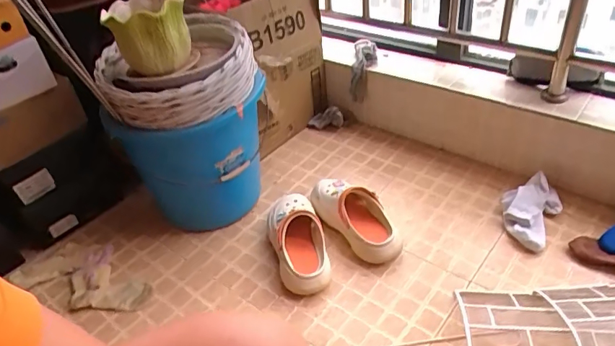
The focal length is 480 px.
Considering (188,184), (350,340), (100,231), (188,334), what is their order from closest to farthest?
(188,334), (350,340), (188,184), (100,231)

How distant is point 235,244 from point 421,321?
0.456 metres

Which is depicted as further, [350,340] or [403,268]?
[403,268]

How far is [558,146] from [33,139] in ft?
3.909

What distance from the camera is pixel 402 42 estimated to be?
1.351 meters

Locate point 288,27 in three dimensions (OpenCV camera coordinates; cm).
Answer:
(-5.1, -39.0, 127.7)

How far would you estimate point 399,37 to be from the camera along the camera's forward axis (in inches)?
51.05

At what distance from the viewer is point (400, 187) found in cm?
122.0

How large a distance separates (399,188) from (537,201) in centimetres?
31.7

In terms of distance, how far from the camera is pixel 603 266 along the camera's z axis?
979mm

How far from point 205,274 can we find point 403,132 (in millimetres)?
682

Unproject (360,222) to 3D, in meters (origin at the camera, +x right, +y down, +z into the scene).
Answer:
(0.125, 0.117, 1.130)

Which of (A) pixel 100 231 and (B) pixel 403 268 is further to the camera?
(A) pixel 100 231

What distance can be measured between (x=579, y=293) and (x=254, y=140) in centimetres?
74.7

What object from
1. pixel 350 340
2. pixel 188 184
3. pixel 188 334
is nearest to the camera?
pixel 188 334

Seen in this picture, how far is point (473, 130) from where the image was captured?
122.8cm

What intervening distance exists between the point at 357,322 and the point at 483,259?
1.013 ft

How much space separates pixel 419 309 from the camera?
3.145 ft

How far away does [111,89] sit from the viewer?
0.909m

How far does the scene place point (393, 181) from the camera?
1.235m

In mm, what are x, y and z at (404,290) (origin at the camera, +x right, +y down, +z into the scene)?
(203, 245, 999)

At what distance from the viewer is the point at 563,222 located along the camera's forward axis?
1.076 metres

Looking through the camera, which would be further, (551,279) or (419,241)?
(419,241)
